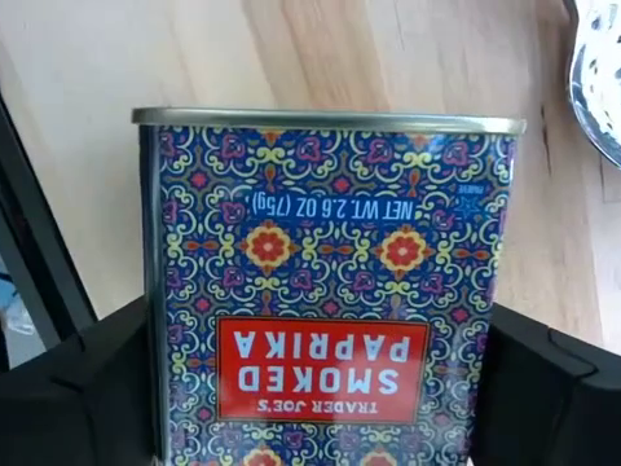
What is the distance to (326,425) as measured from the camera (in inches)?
3.04

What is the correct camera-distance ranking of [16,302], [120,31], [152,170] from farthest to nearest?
[16,302], [120,31], [152,170]

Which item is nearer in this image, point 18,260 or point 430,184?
point 430,184

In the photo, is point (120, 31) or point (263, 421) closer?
point (263, 421)

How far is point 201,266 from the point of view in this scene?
6.8cm

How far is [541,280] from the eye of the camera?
0.121 meters

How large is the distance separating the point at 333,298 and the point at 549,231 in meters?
0.076

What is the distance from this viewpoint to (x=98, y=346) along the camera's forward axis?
0.219 feet

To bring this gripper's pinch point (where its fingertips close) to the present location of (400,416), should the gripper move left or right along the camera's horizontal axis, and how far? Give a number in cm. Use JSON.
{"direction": "right", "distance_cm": 1.7}

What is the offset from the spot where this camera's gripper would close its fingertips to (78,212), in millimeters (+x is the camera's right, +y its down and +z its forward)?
(-65, -23, 2)

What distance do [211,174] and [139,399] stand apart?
0.044 metres

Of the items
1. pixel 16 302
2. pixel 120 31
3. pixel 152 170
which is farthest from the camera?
pixel 16 302

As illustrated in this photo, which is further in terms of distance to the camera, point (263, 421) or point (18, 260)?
point (18, 260)

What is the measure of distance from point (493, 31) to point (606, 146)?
0.037 meters

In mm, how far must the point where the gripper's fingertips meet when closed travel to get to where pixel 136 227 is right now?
52

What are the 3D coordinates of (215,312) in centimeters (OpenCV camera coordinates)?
(-1.6, 1.4, 7.1)

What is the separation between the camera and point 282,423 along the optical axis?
76mm

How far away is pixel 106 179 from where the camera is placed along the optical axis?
110 mm

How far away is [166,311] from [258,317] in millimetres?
16

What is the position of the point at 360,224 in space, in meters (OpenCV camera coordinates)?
(0.008, -0.001, 0.069)

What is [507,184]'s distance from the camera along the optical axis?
0.069 m

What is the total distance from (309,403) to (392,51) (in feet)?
0.269

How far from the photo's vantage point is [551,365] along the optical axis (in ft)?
0.231

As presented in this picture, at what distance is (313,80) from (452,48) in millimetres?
34

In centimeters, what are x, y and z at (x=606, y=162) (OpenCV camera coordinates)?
(7.4, -1.8, 11.3)

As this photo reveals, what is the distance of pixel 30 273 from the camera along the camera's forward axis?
0.116 m

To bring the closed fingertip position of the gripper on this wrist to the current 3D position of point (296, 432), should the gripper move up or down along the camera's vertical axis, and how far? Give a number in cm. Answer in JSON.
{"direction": "down", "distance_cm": 1.9}
